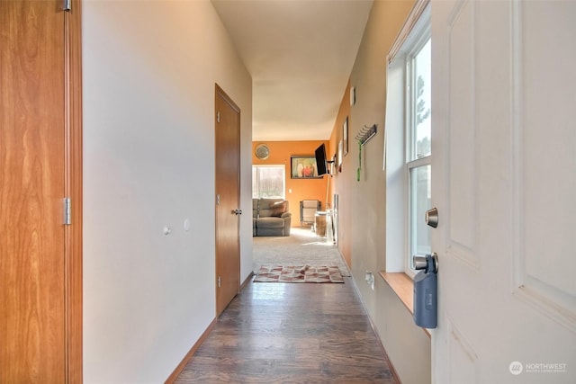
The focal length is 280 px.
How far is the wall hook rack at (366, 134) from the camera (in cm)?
242.8
